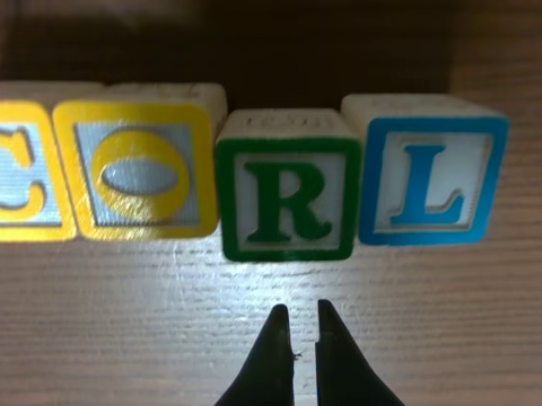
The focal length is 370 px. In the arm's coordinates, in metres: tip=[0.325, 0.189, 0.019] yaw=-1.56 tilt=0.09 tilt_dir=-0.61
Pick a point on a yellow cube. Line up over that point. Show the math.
Yellow cube: pixel (137, 130)
Where the gripper would land: (288, 275)
Offset right in the picture ≈ -0.030 m
Offset up in the picture ≈ 0.053 m
Picture right, in the arm's axes = (cos(yaw), sin(yaw)) = (cos(-1.56), sin(-1.56)) = (0.011, -1.000)
Picture up, in the arm's axes = (-sin(yaw), cos(yaw)) = (1.000, 0.011)
Move = offset right × picture right + offset up × picture up = -0.030 × (0.011, -1.000) + 0.053 × (1.000, 0.011) = (0.053, 0.031) m
Goal = tip + move = (0.325, 0.189) + (0.053, 0.031) = (0.378, 0.220) m
Distance to move = √(0.053² + 0.031²) = 0.061 m
Lined up already (within 0.02 m)? 0.061 ≥ 0.02, so no
